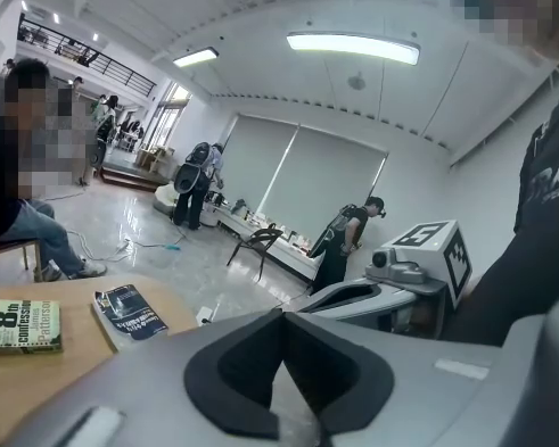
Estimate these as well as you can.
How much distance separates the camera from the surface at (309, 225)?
Roughly 308.2cm from the viewpoint.

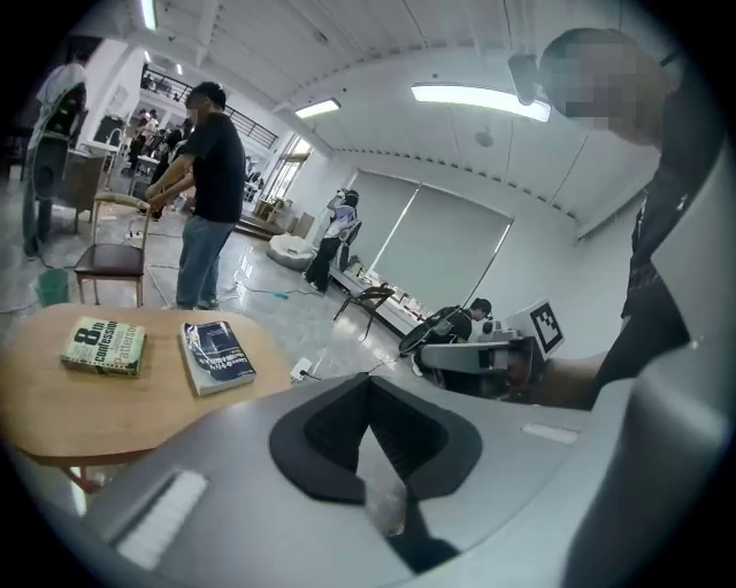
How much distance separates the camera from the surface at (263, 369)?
Roughly 53.6cm from the viewpoint.

